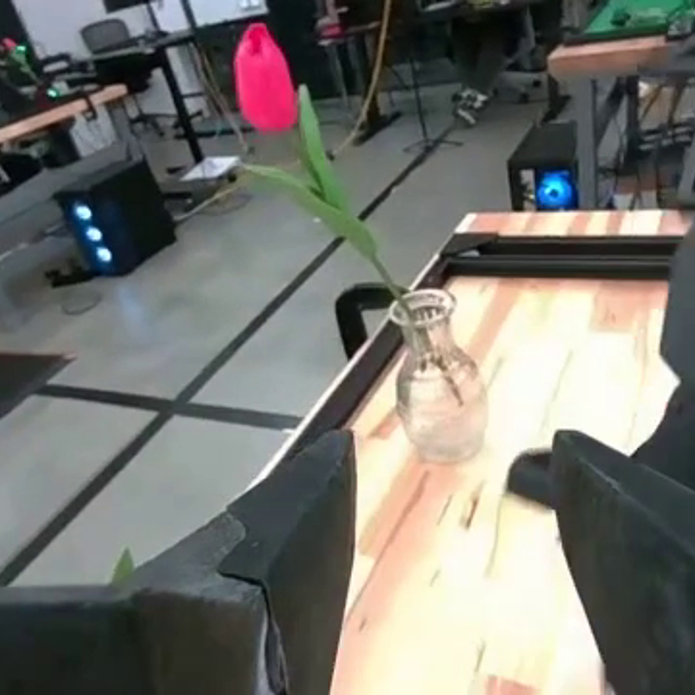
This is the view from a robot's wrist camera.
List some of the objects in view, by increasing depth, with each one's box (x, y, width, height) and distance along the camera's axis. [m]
1. pink tulip: [234, 23, 63, 108]; 0.316 m
2. clear glass vase: [390, 290, 98, 171]; 0.480 m
3. wooden workbench: [548, 37, 122, 42]; 1.730 m
4. black computer tower: [506, 122, 73, 88]; 2.189 m
5. black computer tower: [56, 160, 120, 116]; 3.273 m

